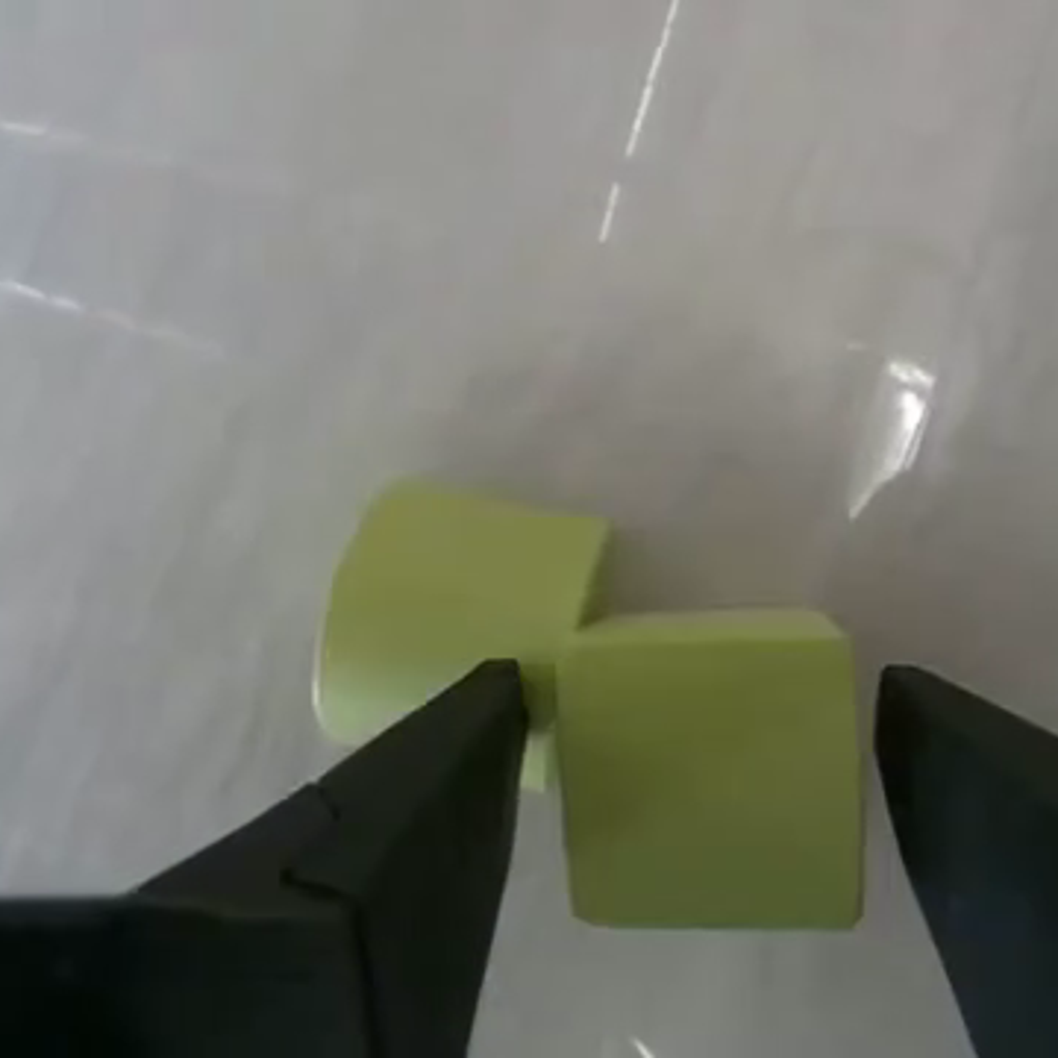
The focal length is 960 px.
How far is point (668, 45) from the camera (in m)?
0.13
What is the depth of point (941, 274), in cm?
13.1
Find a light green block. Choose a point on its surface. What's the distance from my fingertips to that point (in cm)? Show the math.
Where the fingertips would meet: at (705, 704), depth: about 11.0 cm
Light green block: at (709, 759), depth: about 10.1 cm
Ahead = object depth - fingertip depth = 10.1 - 11.0 = -0.9 cm
Right of the fingertips: about 0.0 cm
Down from the fingertips: about 0.4 cm
Total distance = sqrt(ahead^2 + right^2 + down^2) = sqrt((-0.9)^2 + 0.0^2 + 0.4^2) = 1.0 cm
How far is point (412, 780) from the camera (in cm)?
7.5
